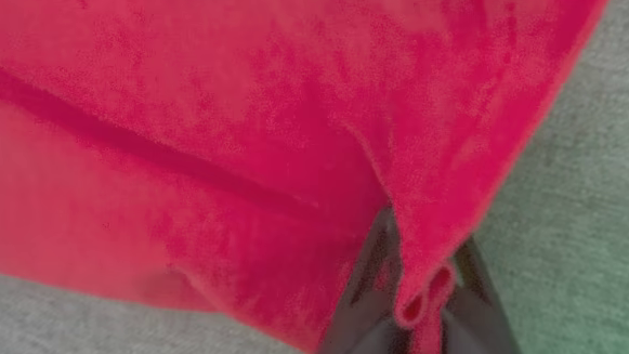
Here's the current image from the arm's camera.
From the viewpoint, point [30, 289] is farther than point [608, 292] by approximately 44 mm.
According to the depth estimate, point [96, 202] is 113 mm from the camera.
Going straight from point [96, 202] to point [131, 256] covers 12 mm.
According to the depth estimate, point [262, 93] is 98 mm from the camera.
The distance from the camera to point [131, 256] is 112 mm.
